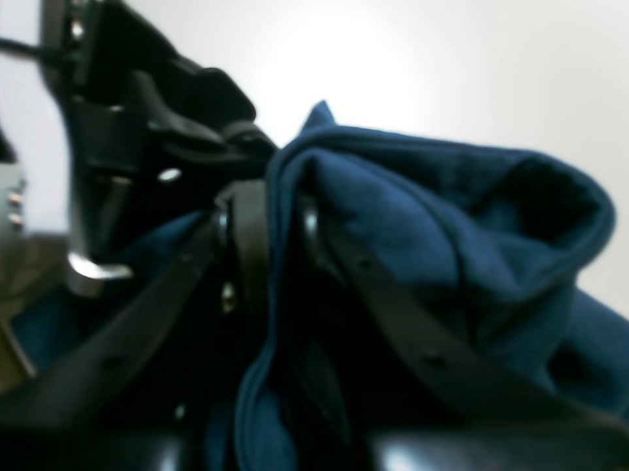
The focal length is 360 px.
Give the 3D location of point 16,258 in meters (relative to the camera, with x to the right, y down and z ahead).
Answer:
(-0.158, 0.012, 0.175)

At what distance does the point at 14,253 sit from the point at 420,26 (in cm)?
26.4

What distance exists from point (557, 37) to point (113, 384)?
29.1cm

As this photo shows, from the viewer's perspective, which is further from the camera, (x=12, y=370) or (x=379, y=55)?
(x=12, y=370)

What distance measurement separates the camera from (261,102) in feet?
0.665

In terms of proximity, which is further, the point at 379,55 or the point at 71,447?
the point at 379,55

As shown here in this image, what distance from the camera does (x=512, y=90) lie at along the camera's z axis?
0.223 metres

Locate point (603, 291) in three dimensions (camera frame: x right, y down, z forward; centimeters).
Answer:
(15.4, 3.0, 20.8)

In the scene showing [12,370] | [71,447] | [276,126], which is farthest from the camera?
[12,370]

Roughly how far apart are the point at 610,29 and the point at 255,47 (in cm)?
22.0

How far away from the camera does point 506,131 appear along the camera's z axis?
0.218m

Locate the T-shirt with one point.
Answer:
(447, 216)

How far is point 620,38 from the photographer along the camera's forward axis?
0.238 meters

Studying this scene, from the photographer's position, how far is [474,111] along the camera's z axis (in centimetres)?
21.7

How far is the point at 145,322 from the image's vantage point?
0.063 metres

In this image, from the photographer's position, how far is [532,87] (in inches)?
8.84

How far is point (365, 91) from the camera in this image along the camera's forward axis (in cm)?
21.2

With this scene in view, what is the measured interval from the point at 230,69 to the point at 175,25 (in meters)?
0.044
